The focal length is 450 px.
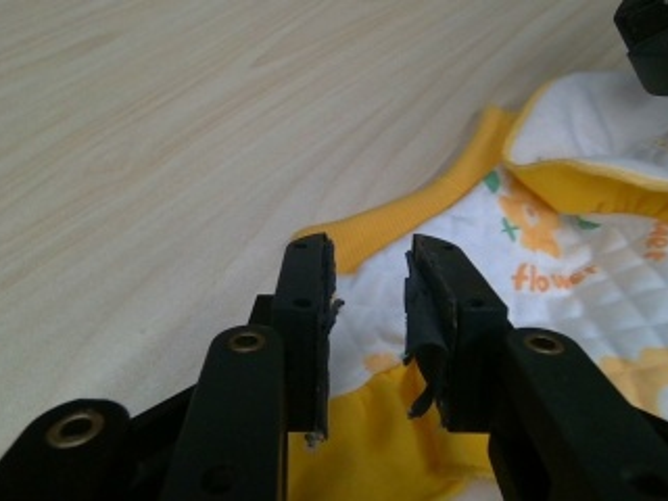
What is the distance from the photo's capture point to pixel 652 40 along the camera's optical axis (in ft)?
0.468

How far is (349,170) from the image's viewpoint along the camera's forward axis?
184 mm

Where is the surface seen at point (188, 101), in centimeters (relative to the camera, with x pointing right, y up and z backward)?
(-6.2, 6.4, -19.3)

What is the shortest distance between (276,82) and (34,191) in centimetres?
10.7

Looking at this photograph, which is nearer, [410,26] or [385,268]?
[385,268]

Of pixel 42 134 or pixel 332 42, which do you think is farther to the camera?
pixel 332 42

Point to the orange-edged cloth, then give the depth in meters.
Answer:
(412, 203), 0.165 meters

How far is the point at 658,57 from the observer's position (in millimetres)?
139

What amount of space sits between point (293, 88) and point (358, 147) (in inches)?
1.65

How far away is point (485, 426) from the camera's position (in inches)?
3.00

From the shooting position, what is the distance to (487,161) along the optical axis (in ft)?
0.598

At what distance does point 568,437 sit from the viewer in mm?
52

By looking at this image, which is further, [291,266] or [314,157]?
[314,157]

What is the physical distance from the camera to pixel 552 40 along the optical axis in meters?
0.229

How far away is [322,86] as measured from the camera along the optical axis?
20.3 centimetres

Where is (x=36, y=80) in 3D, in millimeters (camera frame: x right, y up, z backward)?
(-127, 73, -192)

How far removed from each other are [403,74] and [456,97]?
0.086 feet

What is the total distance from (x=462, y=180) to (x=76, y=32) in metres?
0.186
